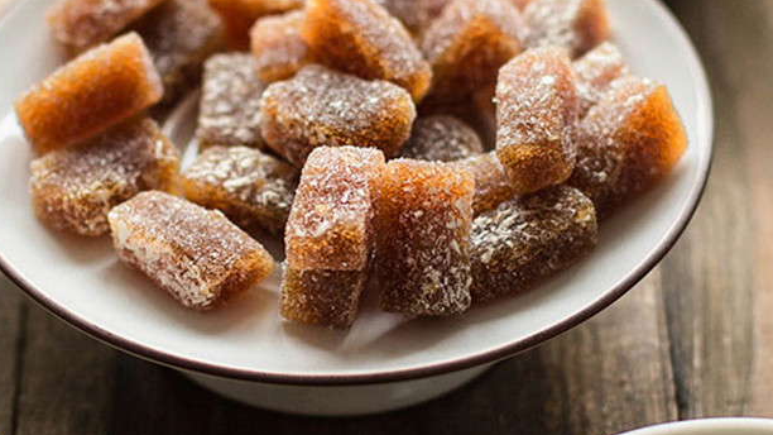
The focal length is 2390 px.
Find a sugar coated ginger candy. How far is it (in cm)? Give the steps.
Position in the image: (331, 235)
Edge pixels: (313, 323), (349, 146)
Apparent size = √((349 − 313)² + (323 − 146)²) = 181 px
Actual size ≈ 2.9 cm
Depth = focal length × actual size ÷ apparent size = 2390 × 2.9 ÷ 181 = 38.3 cm
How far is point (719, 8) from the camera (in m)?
0.525
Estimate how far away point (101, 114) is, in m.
0.425
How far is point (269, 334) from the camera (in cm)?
39.4
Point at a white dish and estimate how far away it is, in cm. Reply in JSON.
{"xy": [251, 320], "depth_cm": 39.7}
